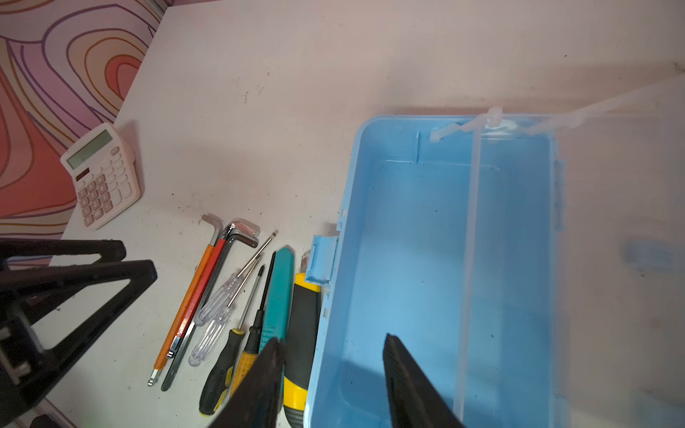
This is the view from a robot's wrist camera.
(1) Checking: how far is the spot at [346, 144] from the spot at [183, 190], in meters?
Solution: The distance is about 0.268m.
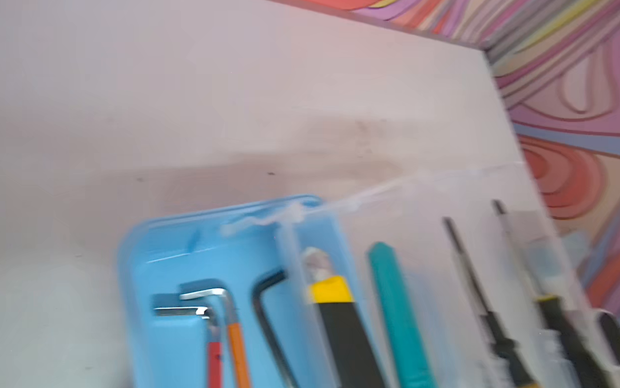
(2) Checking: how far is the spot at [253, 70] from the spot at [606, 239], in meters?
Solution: The distance is about 0.548m.
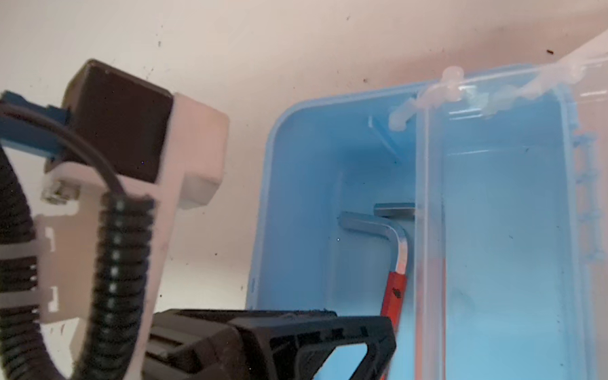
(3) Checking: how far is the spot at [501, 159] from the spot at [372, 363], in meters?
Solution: The distance is about 0.142m.
